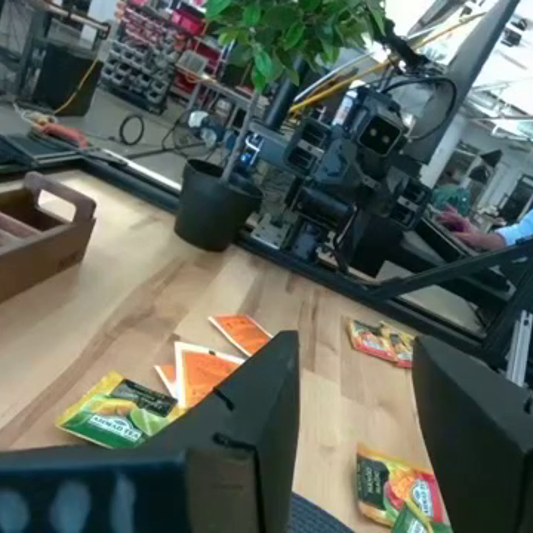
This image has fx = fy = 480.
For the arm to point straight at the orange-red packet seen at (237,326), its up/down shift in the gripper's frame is 7 in down.
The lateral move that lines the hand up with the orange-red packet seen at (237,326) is 4 in to the left.
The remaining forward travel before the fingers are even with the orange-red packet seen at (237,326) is 14 in.
